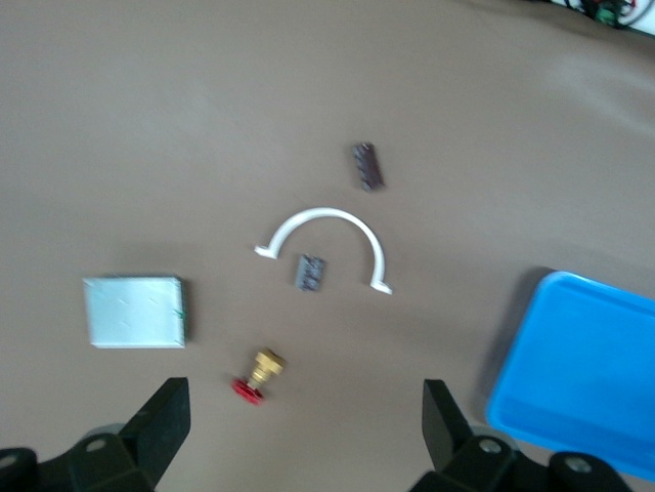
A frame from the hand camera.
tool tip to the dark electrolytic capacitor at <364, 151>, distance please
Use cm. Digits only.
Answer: 43.0
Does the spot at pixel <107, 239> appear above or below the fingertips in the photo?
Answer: above
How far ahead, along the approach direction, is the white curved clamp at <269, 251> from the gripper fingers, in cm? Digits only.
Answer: 40.2
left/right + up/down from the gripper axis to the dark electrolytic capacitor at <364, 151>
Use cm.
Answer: right by 5.6, up by 16.4
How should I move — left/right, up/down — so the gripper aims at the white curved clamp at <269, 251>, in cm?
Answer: left by 7.7, up by 2.5
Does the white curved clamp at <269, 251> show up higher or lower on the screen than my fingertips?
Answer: higher
